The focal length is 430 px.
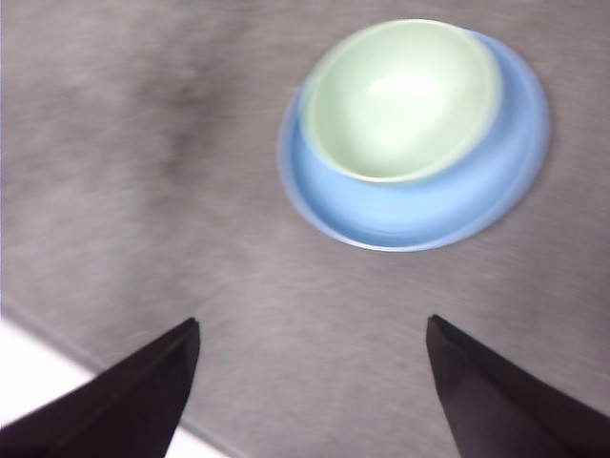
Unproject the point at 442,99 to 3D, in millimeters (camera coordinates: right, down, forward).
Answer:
(108, -106, 358)

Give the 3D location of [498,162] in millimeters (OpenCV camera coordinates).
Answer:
(144, -50, 335)

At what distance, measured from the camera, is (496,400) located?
84 millimetres

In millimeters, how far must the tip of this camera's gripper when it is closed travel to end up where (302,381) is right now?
221

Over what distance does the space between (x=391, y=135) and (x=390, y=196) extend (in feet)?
0.18

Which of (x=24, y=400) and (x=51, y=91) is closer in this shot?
(x=24, y=400)

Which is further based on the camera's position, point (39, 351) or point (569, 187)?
point (39, 351)

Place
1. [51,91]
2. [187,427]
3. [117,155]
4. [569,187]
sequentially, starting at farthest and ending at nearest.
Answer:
[51,91], [117,155], [187,427], [569,187]

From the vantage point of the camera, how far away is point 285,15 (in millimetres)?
448

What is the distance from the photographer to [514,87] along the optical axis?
33.6 cm

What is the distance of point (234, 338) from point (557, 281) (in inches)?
9.64

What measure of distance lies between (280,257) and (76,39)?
401 millimetres

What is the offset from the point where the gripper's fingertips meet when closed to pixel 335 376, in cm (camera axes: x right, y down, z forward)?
(1.6, 8.1, 19.8)

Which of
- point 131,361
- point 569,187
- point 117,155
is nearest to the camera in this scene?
point 131,361

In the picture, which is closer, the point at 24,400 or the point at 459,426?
the point at 459,426

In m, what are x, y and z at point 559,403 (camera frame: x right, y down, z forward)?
(0.044, 0.031, 0.077)

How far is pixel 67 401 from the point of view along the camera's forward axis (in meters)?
0.08

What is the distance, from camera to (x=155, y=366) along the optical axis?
0.309 ft

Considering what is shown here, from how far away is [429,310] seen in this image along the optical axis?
0.32 metres

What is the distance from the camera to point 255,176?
0.40m

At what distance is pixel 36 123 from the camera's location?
50.0 cm

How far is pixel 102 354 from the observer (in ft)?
1.25

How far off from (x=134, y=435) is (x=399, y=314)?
0.26 meters

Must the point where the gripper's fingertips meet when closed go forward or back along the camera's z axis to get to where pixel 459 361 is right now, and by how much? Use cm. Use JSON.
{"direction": "back", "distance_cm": 2.5}

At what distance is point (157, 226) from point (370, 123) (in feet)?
0.72

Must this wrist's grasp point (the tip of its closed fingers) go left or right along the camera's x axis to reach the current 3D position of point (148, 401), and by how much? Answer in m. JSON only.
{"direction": "left", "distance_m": 0.036}

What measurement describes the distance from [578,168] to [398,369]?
199mm
